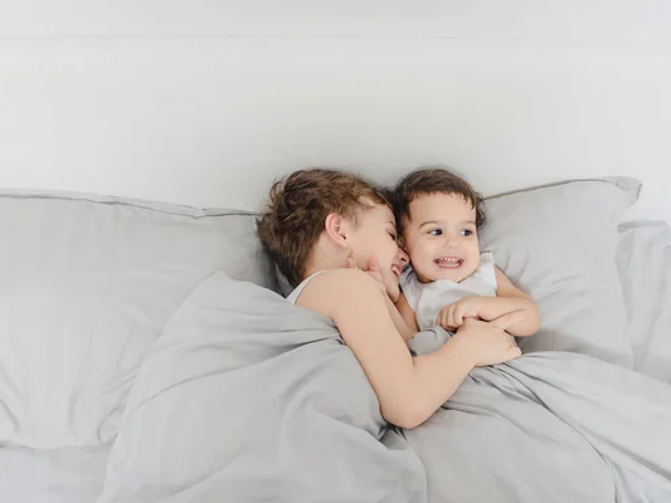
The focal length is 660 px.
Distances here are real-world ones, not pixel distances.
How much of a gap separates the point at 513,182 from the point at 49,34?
87 cm

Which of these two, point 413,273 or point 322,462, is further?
point 413,273

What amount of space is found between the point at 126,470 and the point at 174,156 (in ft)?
1.81

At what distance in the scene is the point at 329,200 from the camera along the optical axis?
1.11 metres

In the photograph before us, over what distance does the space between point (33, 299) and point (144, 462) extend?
0.33 metres

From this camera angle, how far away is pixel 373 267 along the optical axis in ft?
3.61

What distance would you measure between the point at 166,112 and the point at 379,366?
22.1 inches

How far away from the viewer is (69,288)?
3.34 ft

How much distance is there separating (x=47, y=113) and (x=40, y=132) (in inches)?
1.5

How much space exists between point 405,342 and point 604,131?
55 cm

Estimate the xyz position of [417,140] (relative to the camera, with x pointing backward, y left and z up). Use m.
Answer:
(-1.20, -0.15, 0.20)

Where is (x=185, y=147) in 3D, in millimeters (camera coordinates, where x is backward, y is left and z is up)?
(-1164, 264, 183)

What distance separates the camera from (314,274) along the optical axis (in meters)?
1.05

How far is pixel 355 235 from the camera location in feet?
3.62

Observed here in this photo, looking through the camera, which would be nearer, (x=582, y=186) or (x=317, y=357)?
(x=317, y=357)

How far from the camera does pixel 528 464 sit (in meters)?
0.87

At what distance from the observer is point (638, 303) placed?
121cm

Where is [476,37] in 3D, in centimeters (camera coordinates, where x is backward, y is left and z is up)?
(-117, -25, 38)

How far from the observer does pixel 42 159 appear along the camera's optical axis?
1146 millimetres

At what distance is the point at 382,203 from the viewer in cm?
116

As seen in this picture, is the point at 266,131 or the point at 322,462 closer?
the point at 322,462
